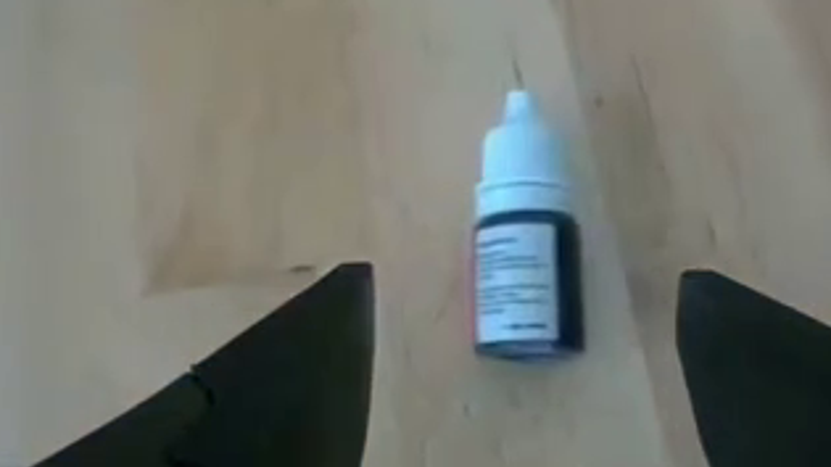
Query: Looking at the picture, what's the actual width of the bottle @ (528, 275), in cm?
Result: 1.7 cm
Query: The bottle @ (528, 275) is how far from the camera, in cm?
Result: 14.2 cm
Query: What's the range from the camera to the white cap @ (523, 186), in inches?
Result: 5.9 in
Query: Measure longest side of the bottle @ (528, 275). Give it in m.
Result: 0.049 m
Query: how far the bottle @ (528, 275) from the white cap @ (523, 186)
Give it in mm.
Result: 16 mm
